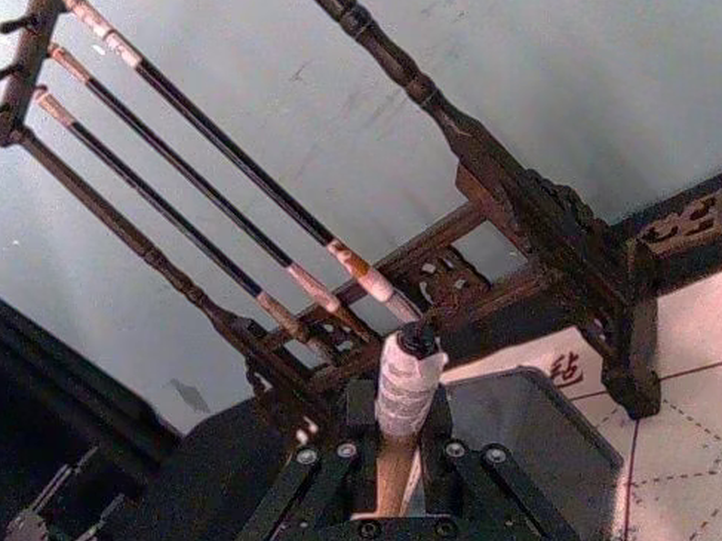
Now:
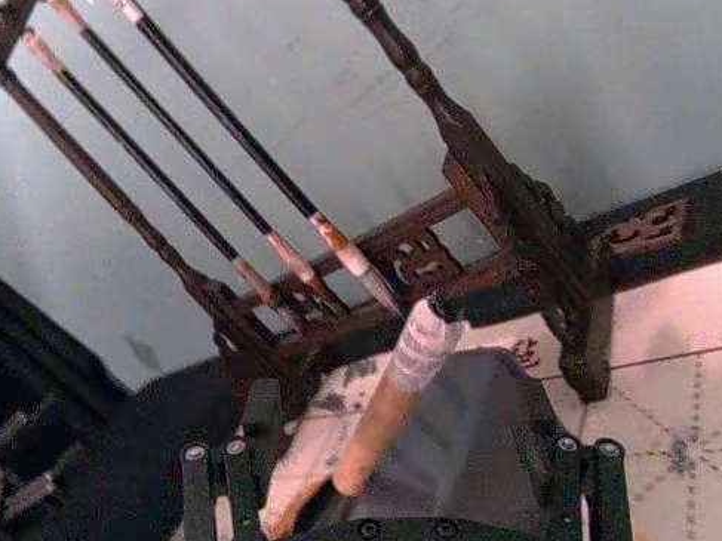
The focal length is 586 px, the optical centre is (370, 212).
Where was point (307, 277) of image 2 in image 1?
[333, 307]
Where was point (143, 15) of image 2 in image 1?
[141, 59]
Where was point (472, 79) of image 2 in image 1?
[483, 87]
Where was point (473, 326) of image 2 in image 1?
[511, 344]
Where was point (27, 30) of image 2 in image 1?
[38, 87]
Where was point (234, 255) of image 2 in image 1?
[259, 291]
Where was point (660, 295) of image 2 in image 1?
[708, 295]
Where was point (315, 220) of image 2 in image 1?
[332, 247]
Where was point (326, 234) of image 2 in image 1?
[346, 262]
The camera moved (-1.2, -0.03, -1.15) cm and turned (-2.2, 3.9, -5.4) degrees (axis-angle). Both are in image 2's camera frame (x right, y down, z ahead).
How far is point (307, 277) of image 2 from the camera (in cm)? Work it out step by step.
Same point in image 1: (333, 307)
Lens distortion: small
With the camera's turn undone = (333, 307) rotated by (2.2, -3.9, 5.4) degrees = (285, 279)
Parallax in x = 285 - 307 = -22 px
Pixels from centre = 285 - 370 = -85 px
Depth = (focal length · move right - pixels from centre · move ahead) / parallax = (586 · (-1.2) - (-85) · (-1.15)) / (-22) = (-703.2 - 97.75) / (-22) = -800.95 / (-22) = 36.4 cm
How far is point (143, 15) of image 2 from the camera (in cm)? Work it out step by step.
Same point in image 1: (141, 59)
Lens distortion: small
With the camera's turn undone = (141, 59) rotated by (2.2, -3.9, 5.4) degrees = (108, 6)
Parallax in x = 108 - 143 = -35 px
Pixels from centre = 108 - 370 = -262 px
Depth = (focal length · move right - pixels from centre · move ahead) / parallax = (586 · (-1.2) - (-262) · (-1.15)) / (-35) = (-703.2 - 301.3) / (-35) = -1004.5 / (-35) = 28.7 cm
